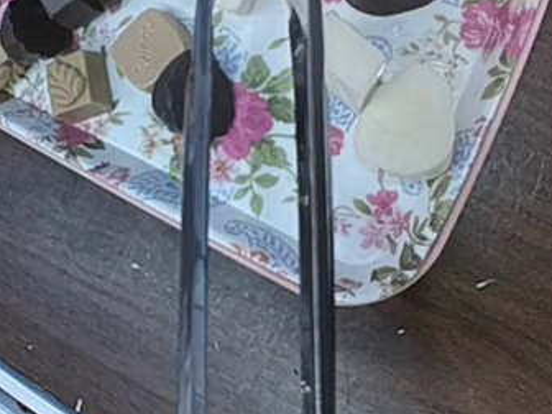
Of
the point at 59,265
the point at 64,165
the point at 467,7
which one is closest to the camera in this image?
the point at 467,7

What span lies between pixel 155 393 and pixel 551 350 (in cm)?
14.7

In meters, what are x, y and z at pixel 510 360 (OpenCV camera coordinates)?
(0.080, 0.052, 0.175)

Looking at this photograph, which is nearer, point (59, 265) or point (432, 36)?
point (432, 36)

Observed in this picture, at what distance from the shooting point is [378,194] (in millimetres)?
179

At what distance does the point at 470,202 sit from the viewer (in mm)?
177

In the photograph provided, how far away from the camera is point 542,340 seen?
0.172 m

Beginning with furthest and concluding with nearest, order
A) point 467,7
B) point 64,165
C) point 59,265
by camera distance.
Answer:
point 59,265 → point 64,165 → point 467,7

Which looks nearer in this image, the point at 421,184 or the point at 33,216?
the point at 421,184

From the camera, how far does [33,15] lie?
0.606ft

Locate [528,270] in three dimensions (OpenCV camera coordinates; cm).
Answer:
(8.4, 2.1, 17.3)

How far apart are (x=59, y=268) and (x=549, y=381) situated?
0.191 metres

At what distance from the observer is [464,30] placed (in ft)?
0.558

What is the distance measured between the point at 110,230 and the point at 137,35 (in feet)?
0.245

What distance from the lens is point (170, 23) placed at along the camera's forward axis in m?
0.184

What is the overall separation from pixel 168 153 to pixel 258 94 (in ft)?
0.127

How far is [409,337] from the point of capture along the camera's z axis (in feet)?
0.600

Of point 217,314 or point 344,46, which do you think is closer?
point 344,46

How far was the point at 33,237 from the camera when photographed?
217 mm

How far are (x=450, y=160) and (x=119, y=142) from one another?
0.118 metres

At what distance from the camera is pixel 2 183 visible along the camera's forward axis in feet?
0.724

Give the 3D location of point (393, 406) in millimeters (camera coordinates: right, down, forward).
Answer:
(42, 70, 184)

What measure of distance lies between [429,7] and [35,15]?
0.141m
